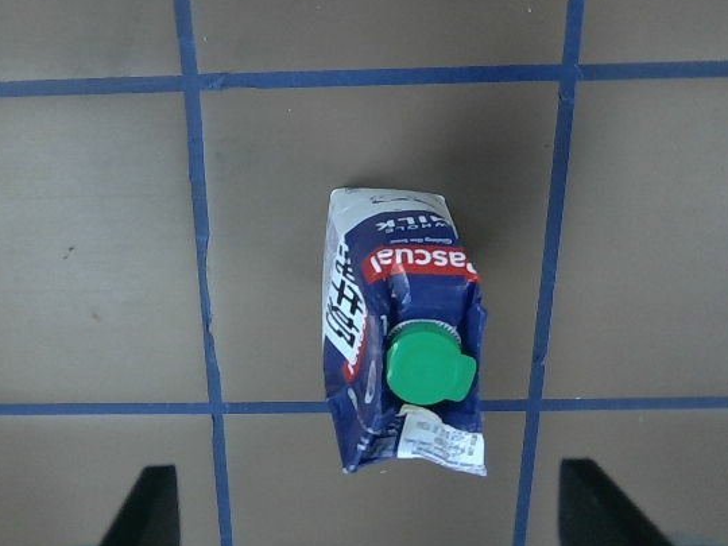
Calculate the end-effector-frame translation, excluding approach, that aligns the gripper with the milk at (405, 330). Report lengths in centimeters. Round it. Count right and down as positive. [2, -2]
